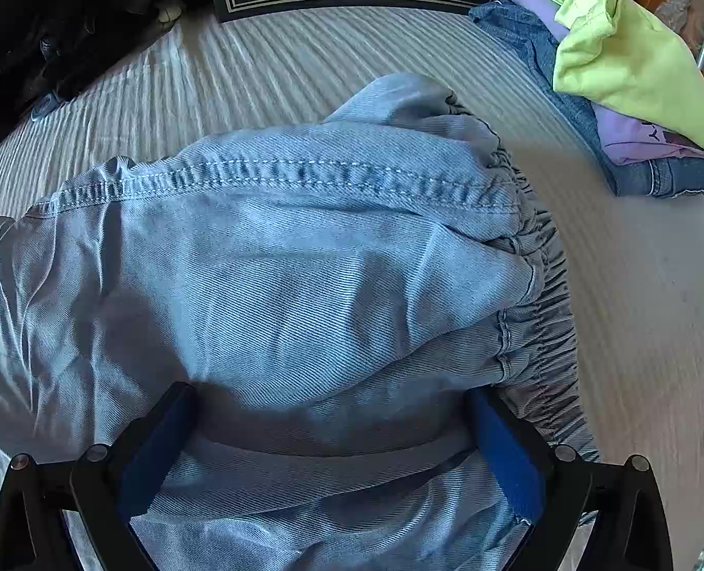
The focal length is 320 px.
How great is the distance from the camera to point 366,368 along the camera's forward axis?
7.8 centimetres

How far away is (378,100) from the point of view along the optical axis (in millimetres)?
80

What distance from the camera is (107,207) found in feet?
0.32

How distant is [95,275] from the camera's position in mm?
94

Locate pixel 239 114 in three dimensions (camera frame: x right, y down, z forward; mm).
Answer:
(-61, -97, 153)

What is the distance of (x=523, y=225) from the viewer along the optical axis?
0.08 metres

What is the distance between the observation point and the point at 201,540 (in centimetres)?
7.2

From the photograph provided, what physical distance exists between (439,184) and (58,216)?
15.1 centimetres

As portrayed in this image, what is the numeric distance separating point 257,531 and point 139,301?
8.8cm

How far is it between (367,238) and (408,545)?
9.7 centimetres

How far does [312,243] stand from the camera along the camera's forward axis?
0.289 ft

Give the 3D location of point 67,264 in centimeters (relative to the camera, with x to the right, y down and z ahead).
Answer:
(-11.5, -1.0, 9.2)

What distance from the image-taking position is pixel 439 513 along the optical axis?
80mm

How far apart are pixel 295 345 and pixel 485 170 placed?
66 millimetres

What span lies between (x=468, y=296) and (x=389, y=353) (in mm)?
26

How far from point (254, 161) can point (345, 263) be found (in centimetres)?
3.8

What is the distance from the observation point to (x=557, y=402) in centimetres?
9.5

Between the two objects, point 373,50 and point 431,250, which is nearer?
point 431,250

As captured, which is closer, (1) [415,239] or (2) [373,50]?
(1) [415,239]

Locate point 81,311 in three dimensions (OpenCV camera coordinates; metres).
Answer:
(-0.102, 0.009, 0.089)
